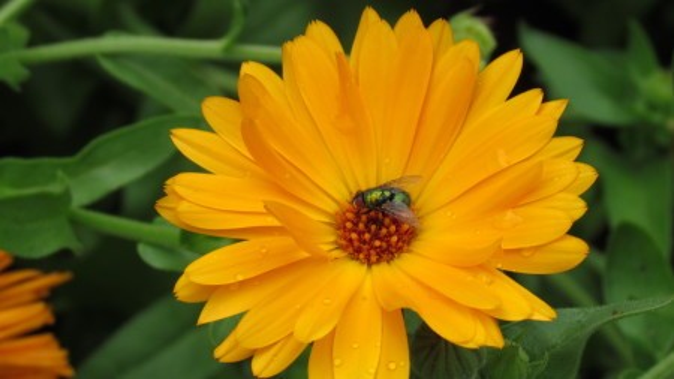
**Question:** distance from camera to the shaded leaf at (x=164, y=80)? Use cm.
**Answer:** 33.6

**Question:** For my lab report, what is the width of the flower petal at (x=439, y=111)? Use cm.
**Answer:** 0.6

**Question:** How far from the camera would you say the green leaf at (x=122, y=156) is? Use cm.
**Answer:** 31.6

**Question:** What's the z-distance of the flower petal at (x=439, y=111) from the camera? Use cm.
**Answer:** 27.7

